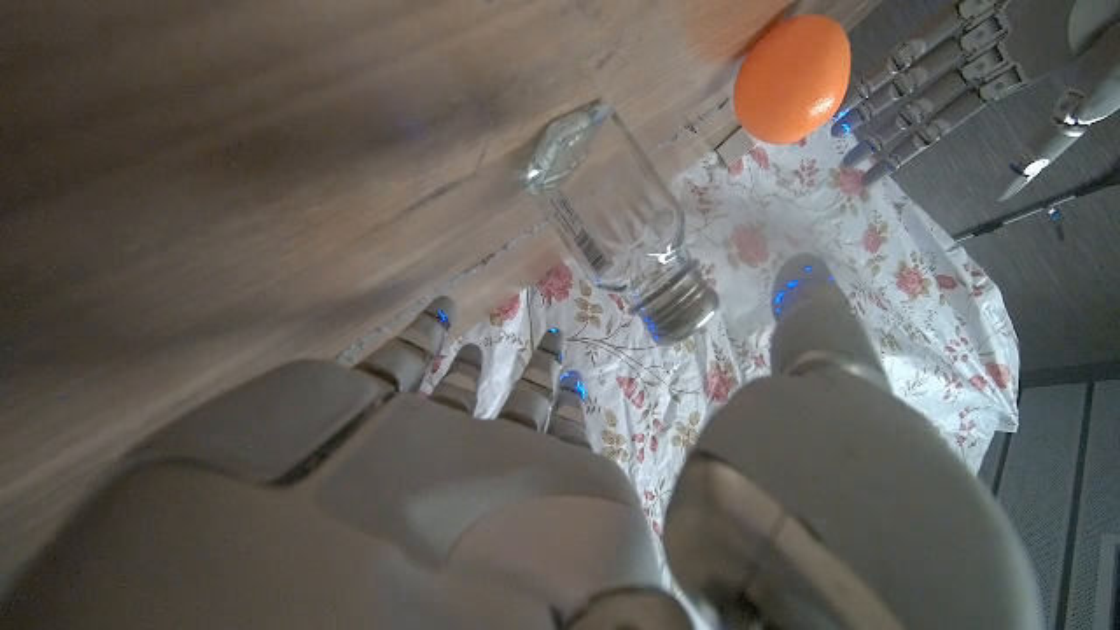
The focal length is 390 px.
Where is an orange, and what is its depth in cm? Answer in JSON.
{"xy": [791, 81], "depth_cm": 26.3}
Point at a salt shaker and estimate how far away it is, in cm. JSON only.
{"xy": [597, 186], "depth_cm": 16.3}
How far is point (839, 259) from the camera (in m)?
0.841
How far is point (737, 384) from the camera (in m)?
0.627
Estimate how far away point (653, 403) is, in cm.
58.6
